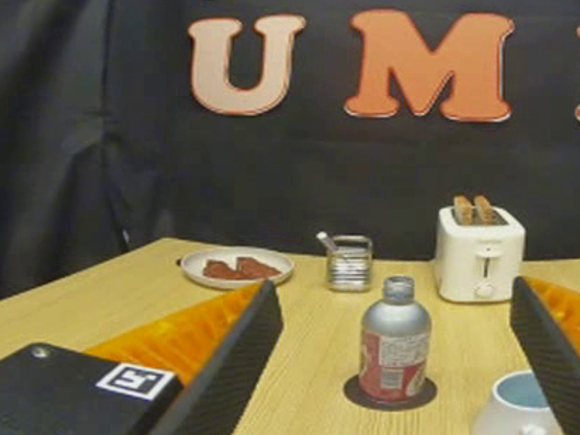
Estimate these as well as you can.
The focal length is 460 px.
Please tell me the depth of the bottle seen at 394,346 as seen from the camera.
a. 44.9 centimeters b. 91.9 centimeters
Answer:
a
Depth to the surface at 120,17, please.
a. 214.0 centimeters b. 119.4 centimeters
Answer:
b
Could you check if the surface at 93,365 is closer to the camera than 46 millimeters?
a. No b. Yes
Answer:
a
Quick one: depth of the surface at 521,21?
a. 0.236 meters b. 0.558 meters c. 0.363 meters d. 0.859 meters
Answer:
d
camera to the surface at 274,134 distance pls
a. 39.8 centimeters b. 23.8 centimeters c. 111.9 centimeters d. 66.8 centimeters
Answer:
c
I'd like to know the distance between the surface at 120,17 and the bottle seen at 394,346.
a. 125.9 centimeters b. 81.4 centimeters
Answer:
a
